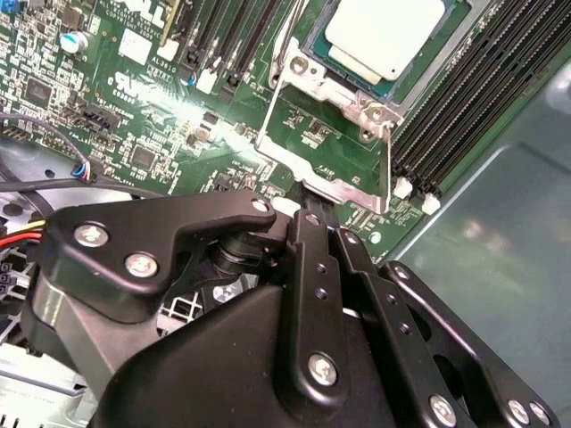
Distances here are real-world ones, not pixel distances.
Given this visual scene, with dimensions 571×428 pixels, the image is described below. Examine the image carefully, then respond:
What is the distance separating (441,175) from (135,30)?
17.5 centimetres

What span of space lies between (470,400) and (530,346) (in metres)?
0.063

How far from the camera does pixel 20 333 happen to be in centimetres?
17.4

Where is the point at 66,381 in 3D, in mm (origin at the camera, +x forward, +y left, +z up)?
(174, 109, -85)

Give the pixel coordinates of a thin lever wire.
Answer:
(285,44)

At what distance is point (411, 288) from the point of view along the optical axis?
11.5cm

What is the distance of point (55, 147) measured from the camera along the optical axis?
0.193 metres

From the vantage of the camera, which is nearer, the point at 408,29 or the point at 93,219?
the point at 93,219

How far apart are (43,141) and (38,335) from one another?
0.154 metres

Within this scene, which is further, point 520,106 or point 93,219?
point 520,106

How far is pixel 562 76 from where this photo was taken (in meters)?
0.173

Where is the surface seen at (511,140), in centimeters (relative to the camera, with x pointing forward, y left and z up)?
(18.4, -12.0, 3.7)

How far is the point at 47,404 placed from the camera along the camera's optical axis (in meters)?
0.179

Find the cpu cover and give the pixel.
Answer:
(335, 185)

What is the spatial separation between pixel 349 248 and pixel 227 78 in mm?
96

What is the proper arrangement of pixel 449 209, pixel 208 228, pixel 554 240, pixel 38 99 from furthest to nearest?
1. pixel 449 209
2. pixel 38 99
3. pixel 554 240
4. pixel 208 228

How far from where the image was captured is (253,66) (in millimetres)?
172

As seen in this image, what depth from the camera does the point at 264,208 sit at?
119 millimetres

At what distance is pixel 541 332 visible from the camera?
0.434 ft
